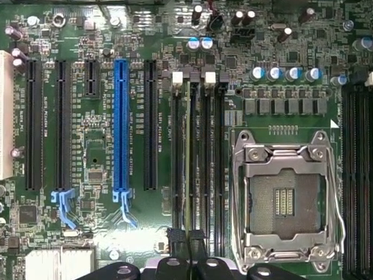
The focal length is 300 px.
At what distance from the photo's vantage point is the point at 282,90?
0.22m

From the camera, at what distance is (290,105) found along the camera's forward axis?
0.697ft

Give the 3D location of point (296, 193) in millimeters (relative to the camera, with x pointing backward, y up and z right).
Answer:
(-216, -38, 79)

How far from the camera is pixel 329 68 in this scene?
22.0 centimetres

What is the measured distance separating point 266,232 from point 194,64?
13.1cm

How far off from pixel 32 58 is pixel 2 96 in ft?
0.11

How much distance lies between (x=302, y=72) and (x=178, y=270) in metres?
0.18

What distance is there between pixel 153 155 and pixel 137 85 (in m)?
0.05

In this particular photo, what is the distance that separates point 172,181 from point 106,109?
0.07m

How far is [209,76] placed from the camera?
19.4cm

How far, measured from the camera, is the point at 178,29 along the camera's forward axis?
0.21 m

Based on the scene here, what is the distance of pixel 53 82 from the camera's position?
204 millimetres

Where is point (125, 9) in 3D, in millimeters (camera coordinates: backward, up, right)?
(-207, 94, -44)

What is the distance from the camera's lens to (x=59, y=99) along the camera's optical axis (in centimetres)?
20.1

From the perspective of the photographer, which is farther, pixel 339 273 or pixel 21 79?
pixel 339 273

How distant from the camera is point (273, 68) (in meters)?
0.21

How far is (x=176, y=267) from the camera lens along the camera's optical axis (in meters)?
0.10

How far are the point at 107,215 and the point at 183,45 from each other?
0.13 m

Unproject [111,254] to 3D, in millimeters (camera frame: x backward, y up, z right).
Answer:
(-209, -81, -53)

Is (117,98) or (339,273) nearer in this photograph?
(117,98)
